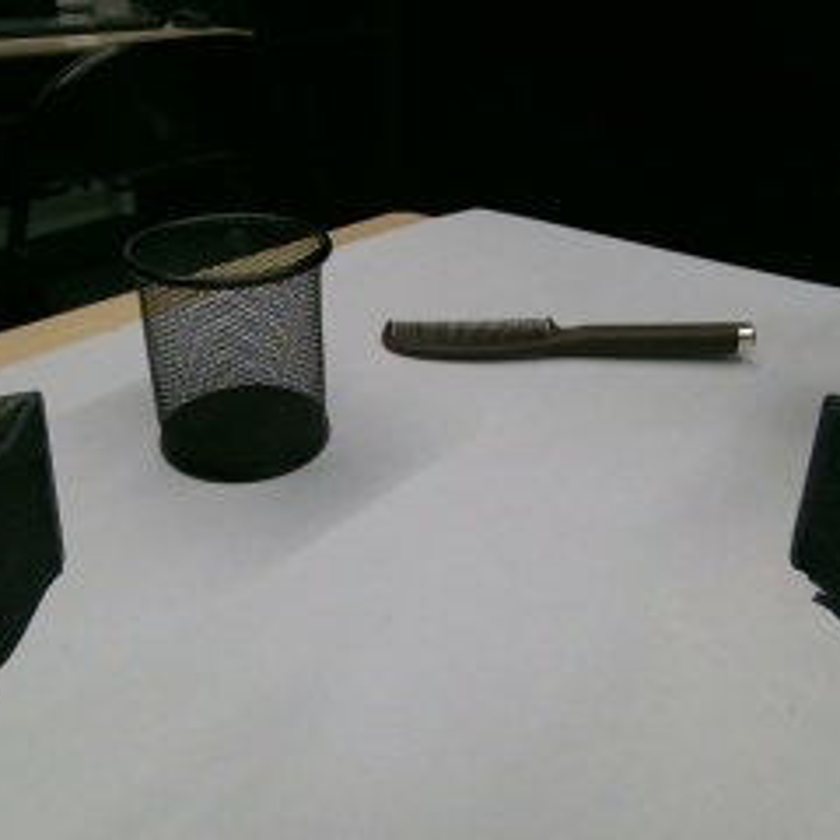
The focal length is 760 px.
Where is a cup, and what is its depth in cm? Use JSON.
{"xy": [232, 411], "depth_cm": 32.8}
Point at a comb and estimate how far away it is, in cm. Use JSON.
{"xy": [509, 341], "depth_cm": 45.1}
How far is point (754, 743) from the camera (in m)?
0.23
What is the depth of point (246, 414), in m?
0.33
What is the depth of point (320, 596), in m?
0.28
